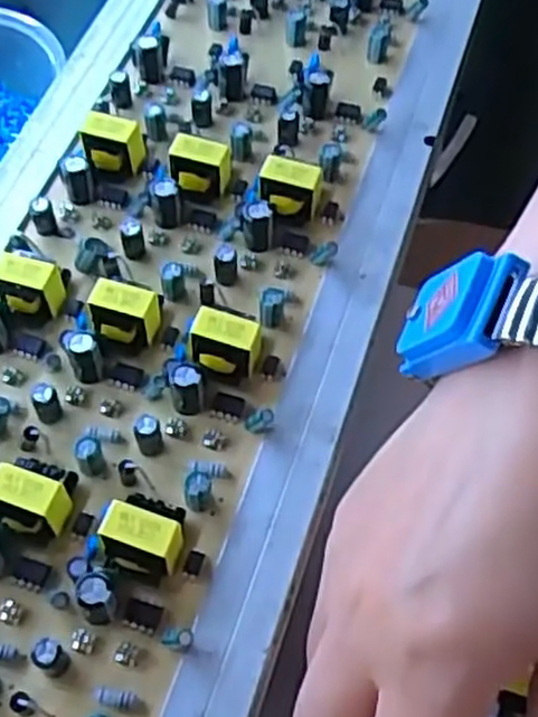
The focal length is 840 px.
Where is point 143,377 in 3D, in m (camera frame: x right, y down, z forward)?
(-0.040, 0.006, 0.266)

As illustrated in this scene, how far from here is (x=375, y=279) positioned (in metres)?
0.287

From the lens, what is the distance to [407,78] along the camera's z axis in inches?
13.39

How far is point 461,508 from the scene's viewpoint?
0.196 m

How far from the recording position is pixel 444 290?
225mm

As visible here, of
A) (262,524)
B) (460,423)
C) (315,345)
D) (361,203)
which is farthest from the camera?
(361,203)

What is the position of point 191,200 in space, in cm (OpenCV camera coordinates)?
(-2.8, -5.7, 30.6)

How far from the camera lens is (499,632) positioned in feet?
0.610

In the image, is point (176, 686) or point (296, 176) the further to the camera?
point (296, 176)

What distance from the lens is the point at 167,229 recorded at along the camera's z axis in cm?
30.0

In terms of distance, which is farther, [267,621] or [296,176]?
[296,176]

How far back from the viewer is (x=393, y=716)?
192 millimetres

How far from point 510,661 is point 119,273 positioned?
0.171 meters

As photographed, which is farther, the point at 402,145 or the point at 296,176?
the point at 402,145

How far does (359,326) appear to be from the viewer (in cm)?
27.9

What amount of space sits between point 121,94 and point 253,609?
0.674 ft

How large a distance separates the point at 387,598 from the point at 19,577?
0.341 feet

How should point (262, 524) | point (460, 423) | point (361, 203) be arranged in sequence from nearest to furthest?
point (460, 423) → point (262, 524) → point (361, 203)

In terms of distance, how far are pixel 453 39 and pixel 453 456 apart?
21.4 centimetres

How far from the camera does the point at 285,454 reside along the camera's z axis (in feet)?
0.834

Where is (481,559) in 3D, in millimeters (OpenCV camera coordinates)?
(47, 45, 190)

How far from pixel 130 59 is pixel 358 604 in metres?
0.241

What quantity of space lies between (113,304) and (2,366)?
0.142 ft
